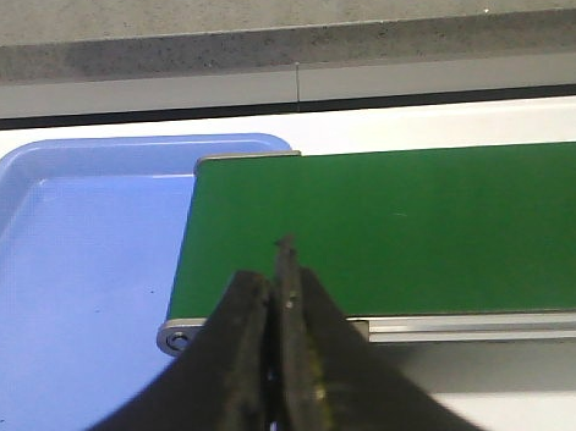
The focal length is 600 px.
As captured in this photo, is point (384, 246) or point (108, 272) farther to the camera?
point (108, 272)

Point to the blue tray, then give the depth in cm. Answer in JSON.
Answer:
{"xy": [27, 308], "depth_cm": 43.3}

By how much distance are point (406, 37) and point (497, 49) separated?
0.087 metres

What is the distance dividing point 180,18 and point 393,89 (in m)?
0.226

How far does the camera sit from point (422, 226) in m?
0.379

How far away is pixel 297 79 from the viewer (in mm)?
596

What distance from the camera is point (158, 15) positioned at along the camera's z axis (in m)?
0.596

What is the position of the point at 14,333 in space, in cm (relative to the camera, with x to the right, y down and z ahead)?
(-18.8, 8.1, 41.7)

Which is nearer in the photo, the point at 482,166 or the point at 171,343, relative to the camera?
the point at 171,343

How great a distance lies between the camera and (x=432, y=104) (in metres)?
0.615

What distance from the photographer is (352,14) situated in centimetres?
56.7

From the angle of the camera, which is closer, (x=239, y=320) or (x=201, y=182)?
(x=239, y=320)

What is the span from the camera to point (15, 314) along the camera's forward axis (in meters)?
0.430

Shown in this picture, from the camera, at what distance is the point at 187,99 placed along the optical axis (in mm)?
612

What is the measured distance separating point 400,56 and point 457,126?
0.087m

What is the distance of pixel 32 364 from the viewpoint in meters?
0.397

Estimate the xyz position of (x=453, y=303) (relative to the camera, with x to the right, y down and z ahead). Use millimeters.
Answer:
(89, 47, 331)

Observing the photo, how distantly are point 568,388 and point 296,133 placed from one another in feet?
1.069
